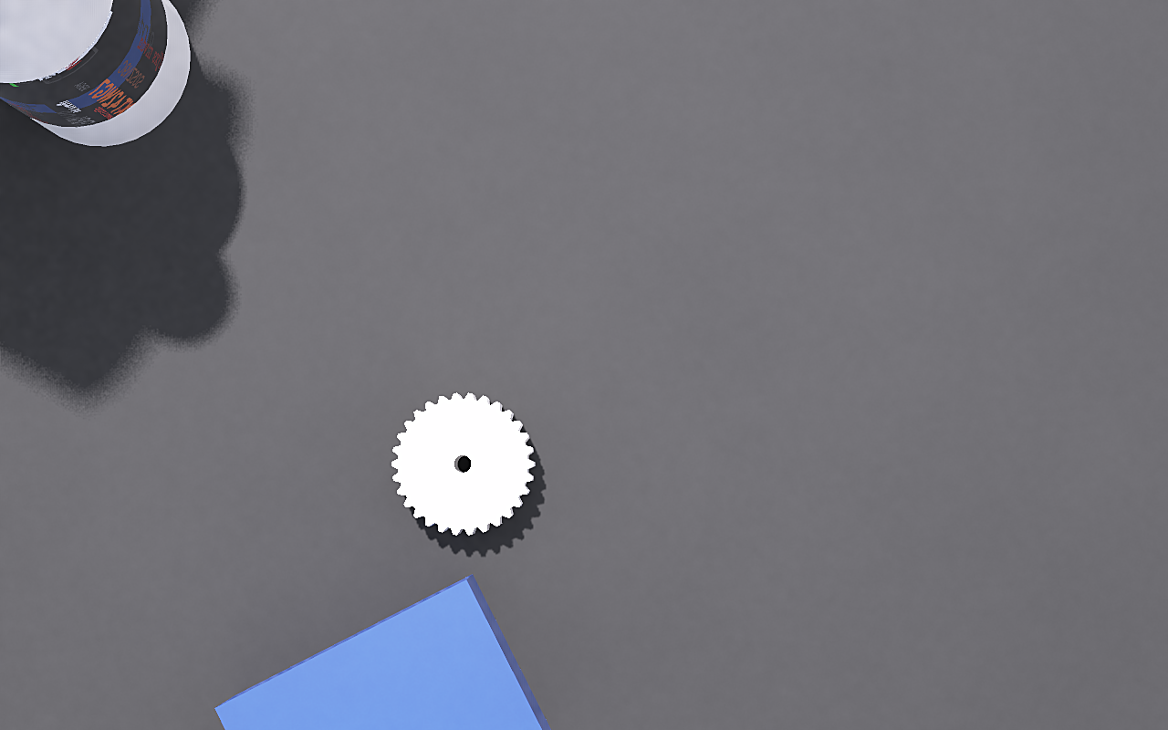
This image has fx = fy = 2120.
[INFO] range to the gear near (442, 474): 689 mm.
[INFO] distance from the gear near (442, 474) to the point at (109, 108): 156 mm.
[INFO] the point at (381, 152) observed depth: 714 mm.
[INFO] measured depth of the point at (450, 627): 667 mm.
[INFO] measured depth of the point at (109, 108): 662 mm.
[INFO] the point at (113, 121) depth estimate: 680 mm.
